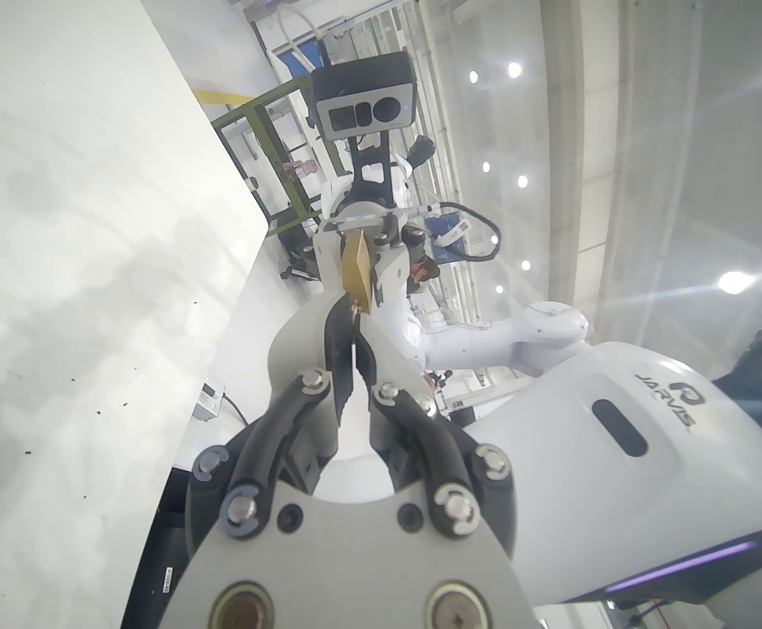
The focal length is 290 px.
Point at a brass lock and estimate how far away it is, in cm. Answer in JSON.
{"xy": [357, 271], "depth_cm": 13.7}
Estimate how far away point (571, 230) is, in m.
3.852
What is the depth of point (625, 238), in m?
3.407
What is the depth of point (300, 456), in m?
0.084
